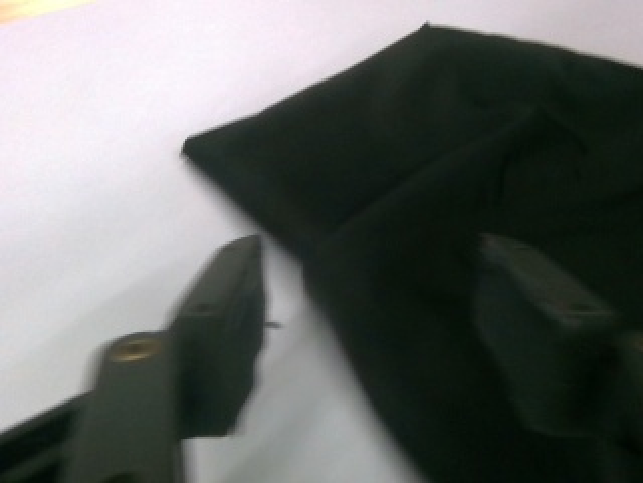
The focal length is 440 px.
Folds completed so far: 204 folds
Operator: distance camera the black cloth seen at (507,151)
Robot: about 179 mm
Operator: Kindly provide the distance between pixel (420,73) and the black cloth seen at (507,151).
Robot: about 59 mm
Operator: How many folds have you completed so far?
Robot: 204 folds
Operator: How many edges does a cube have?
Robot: Twelve edges
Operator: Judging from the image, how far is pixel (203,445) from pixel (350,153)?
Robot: about 114 mm
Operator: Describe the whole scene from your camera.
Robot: A dark, creased fabric covers much of the right side of a plain white surface. Your two gripper fingers reach in from the lower left and lower right, and they look blurry. The rest of the surface is mostly bare.
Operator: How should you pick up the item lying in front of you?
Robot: Pinch a raised fold or a loose edge of the fabric between your fingers and lift it gently.
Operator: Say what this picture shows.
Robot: A piece of dark cloth lies on a white surface, with the two dark fingers of a gripper in the foreground.
